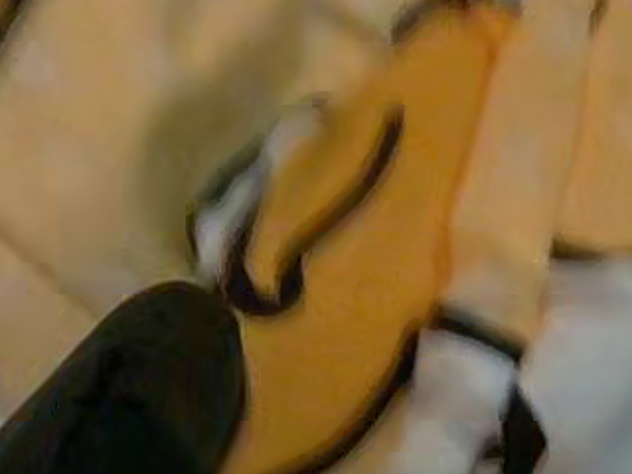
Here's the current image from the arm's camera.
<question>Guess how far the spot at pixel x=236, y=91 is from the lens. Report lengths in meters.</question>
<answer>~0.198 m</answer>
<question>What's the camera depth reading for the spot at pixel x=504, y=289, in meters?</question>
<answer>~0.156 m</answer>
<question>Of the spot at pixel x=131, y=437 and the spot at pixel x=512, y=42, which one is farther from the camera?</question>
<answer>the spot at pixel x=512, y=42</answer>
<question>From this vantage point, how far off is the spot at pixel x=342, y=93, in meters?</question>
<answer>~0.203 m</answer>
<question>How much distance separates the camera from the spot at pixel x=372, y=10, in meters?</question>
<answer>~0.225 m</answer>
